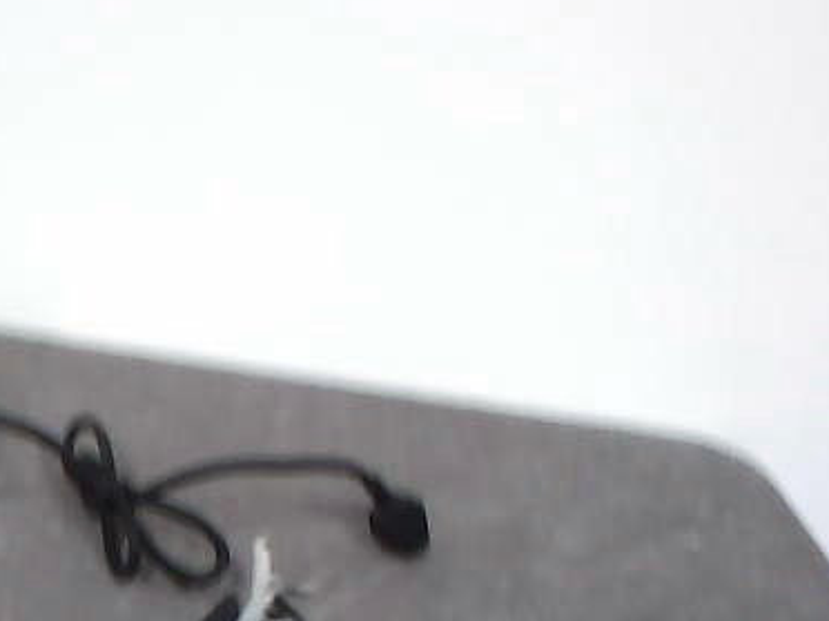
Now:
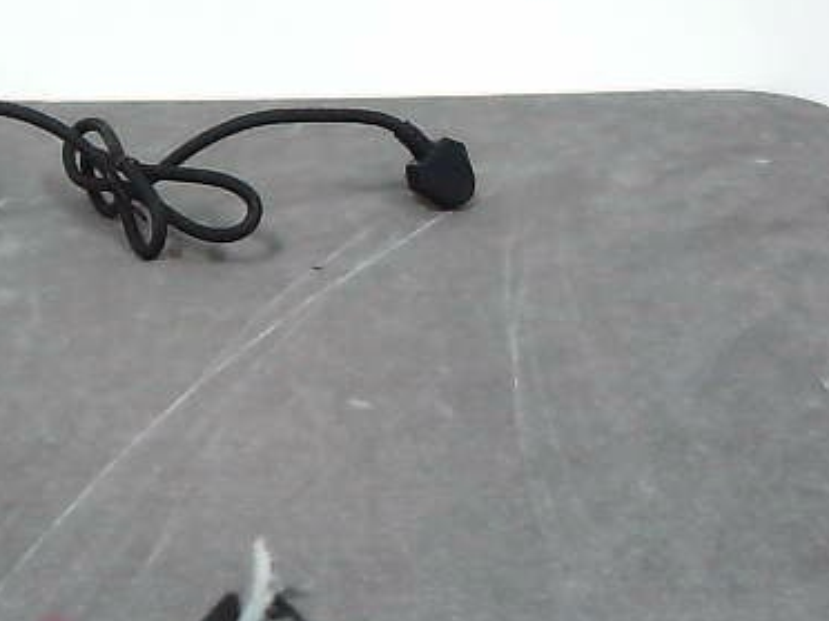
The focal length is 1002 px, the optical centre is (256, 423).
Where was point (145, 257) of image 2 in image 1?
[118, 573]
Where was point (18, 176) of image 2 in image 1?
[17, 444]
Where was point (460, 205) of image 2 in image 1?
[412, 554]
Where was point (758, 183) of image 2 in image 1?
[685, 571]
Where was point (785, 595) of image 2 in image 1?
out of view
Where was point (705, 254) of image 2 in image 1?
out of view
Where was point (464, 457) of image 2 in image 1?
out of view
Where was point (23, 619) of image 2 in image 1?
out of view
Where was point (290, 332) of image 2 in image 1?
out of view
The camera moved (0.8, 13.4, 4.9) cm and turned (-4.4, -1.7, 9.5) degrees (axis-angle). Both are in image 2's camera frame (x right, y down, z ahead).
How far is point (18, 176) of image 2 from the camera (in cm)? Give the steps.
Same point in image 1: (17, 444)
Lens distortion: small
With the camera's turn undone = (17, 444) rotated by (4.4, 1.7, -9.5) degrees = (48, 404)
Parallax in y = 404 - 176 = 228 px
Pixels from centre = 404 - 423 = -19 px
Depth = (focal length * move down - pixels from centre * move ahead) / parallax = (1002 * 13.4 - (-19) * 4.9) / 228 = (13426.8 - (-93.1)) / 228 = 13519.9 / 228 = 59.3 cm
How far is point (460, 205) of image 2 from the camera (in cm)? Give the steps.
Same point in image 1: (412, 554)
Lens distortion: small
With the camera's turn undone = (412, 554) rotated by (4.4, 1.7, -9.5) degrees = (455, 447)
Parallax in y = 447 - 205 = 242 px
Pixels from centre = 447 - 423 = 24 px
Depth = (focal length * move down - pixels from centre * move ahead) / parallax = (1002 * 13.4 - 24 * 4.9) / 242 = (13426.8 - 117.6) / 242 = 13309.2 / 242 = 55.0 cm
